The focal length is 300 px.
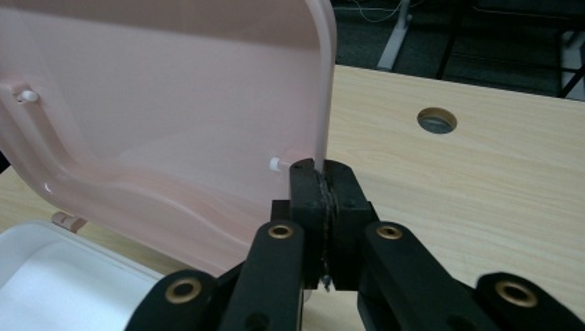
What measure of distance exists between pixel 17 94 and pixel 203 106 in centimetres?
12.9

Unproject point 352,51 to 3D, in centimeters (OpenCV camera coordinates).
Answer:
(31.6, -59.3, 156.3)

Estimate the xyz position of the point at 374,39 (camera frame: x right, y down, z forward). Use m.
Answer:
(0.443, -0.676, 1.603)

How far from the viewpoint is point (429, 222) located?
31.3cm

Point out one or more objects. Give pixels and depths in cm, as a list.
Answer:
- lid (159, 104): 17.1 cm

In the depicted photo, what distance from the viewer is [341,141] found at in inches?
15.41

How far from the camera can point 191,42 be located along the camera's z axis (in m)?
0.142

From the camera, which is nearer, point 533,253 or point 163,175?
point 163,175

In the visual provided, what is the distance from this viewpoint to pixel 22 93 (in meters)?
0.186

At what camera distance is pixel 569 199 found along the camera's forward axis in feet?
1.026

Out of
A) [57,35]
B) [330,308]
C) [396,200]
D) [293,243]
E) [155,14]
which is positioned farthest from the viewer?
[396,200]

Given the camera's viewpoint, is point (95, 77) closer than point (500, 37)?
Yes

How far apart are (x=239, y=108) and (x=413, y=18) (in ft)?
6.113

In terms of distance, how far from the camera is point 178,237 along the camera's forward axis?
0.191 meters

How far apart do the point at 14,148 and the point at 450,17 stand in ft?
6.497

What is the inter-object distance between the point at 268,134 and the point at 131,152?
107mm

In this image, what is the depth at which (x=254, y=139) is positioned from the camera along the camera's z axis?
15.1 centimetres

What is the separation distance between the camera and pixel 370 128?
399 millimetres
